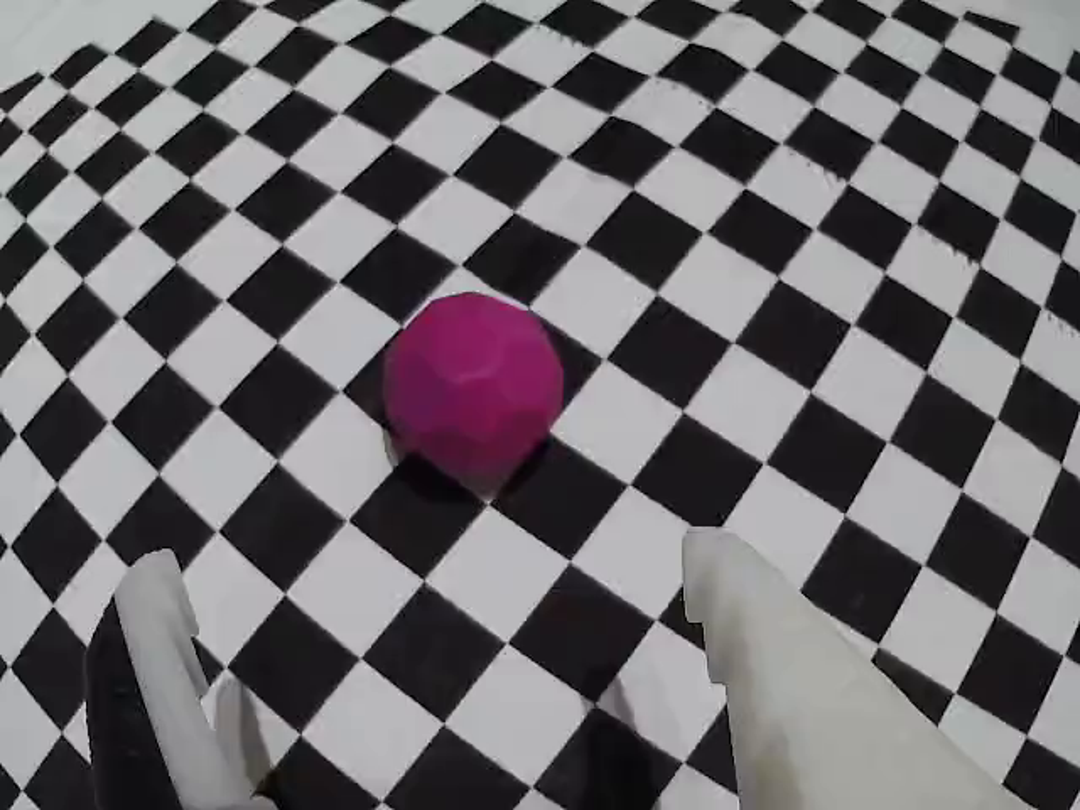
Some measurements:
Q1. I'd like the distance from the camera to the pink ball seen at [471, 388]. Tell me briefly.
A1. I'd say 159 mm.

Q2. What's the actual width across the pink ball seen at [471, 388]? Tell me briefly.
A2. My estimate is 34 mm.

